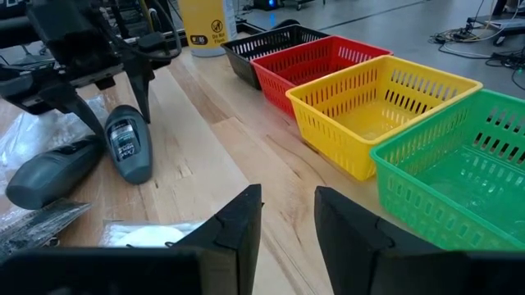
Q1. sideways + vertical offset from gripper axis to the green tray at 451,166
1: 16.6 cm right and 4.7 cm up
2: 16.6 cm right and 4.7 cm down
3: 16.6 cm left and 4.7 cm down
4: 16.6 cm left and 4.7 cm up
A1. 2

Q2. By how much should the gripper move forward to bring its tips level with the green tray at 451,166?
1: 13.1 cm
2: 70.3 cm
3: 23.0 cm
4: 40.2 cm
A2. 1

